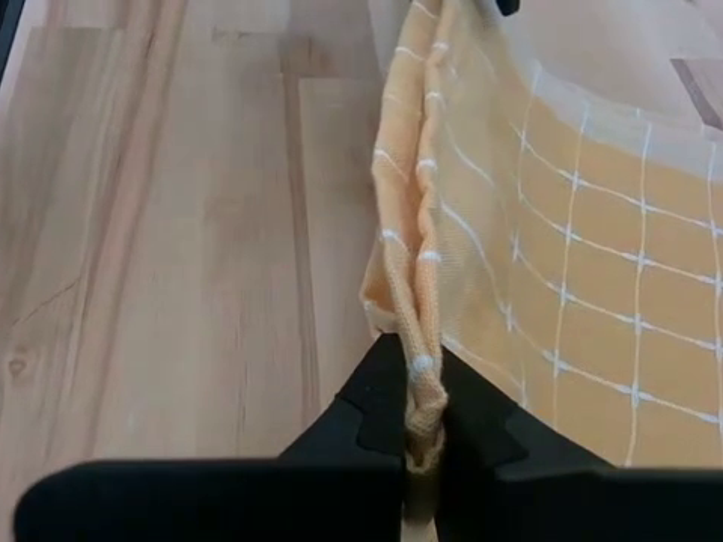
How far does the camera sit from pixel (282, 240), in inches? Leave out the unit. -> 8.1
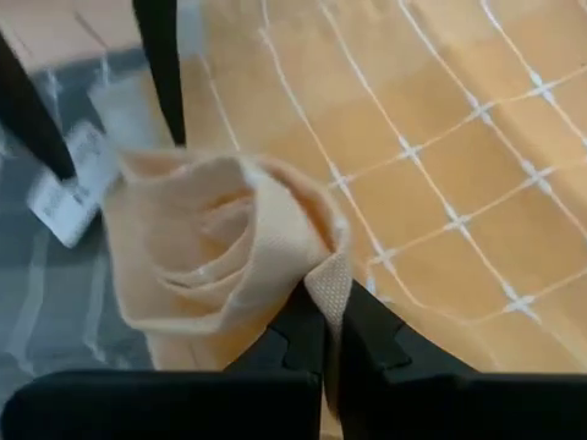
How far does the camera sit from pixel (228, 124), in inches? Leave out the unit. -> 6.9
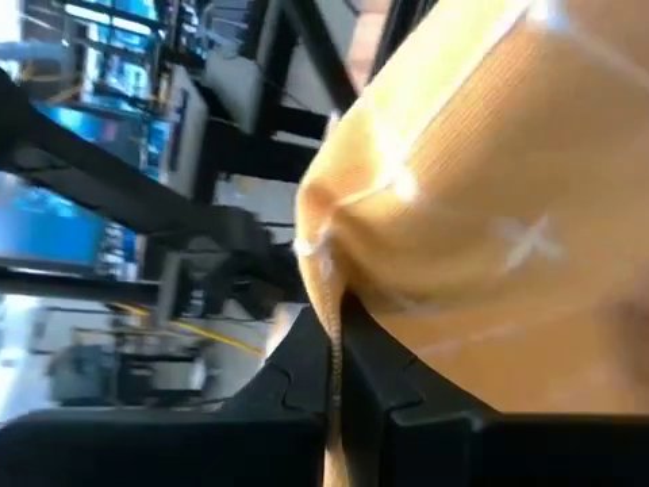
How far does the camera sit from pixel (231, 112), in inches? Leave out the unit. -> 33.8
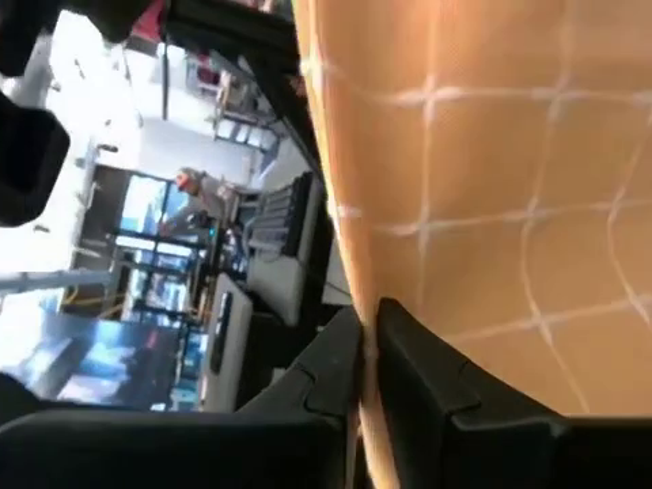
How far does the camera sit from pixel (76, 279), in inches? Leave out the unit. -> 145.0
